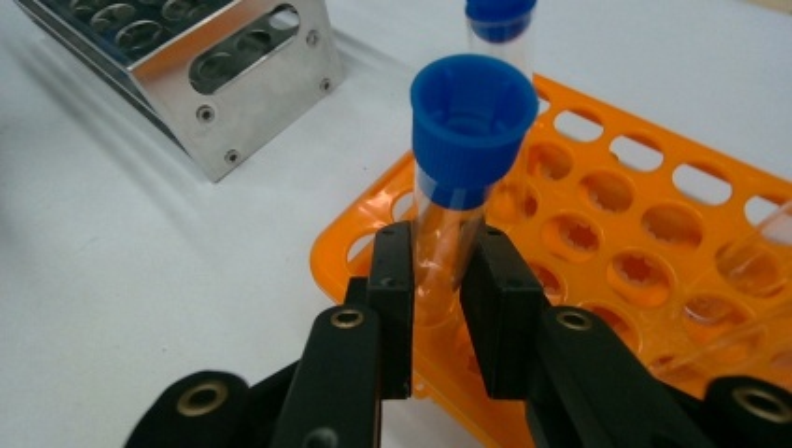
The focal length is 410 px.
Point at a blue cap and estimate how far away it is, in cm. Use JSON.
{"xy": [473, 99], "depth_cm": 5.8}
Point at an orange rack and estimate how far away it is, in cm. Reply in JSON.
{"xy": [624, 208], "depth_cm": 13.5}
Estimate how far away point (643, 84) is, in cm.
22.6
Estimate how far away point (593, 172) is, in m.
0.14
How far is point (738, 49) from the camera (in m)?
0.23
